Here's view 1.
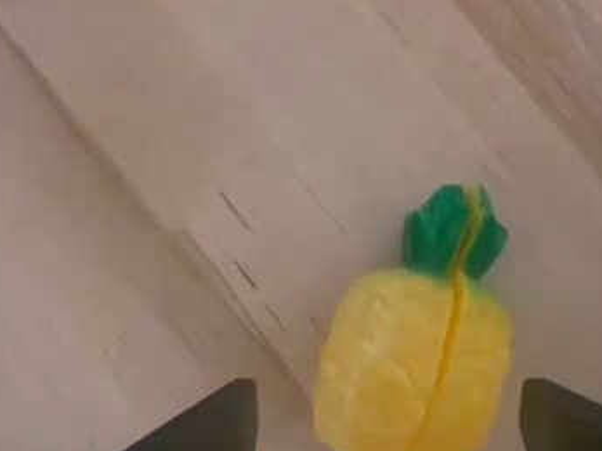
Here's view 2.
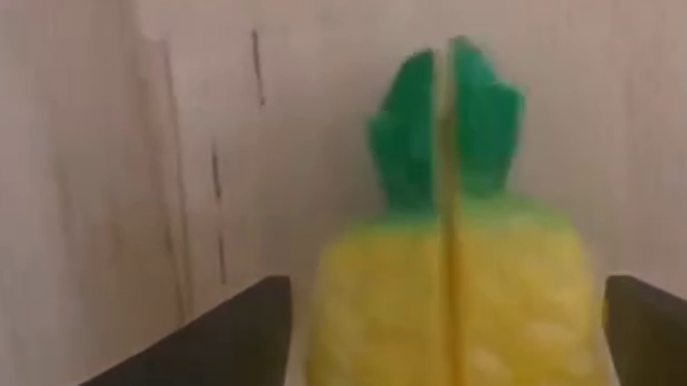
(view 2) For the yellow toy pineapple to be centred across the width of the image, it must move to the left.
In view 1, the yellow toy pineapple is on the right.
